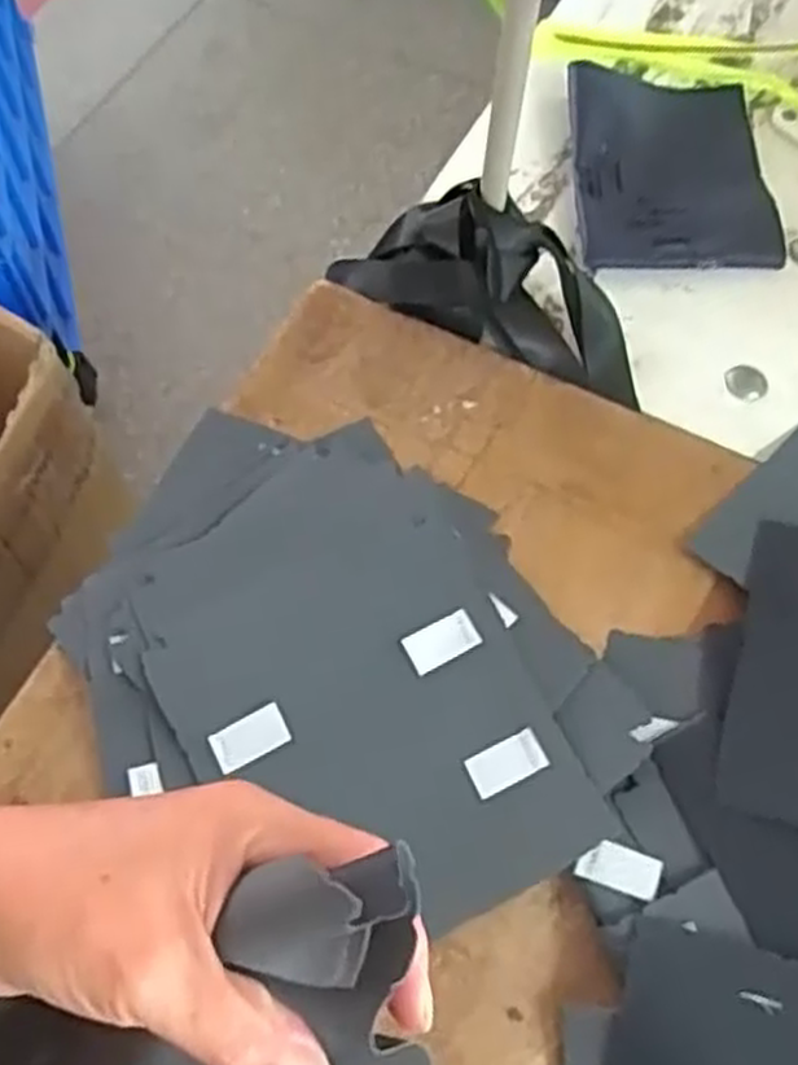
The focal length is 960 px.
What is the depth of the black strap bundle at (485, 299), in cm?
57.0
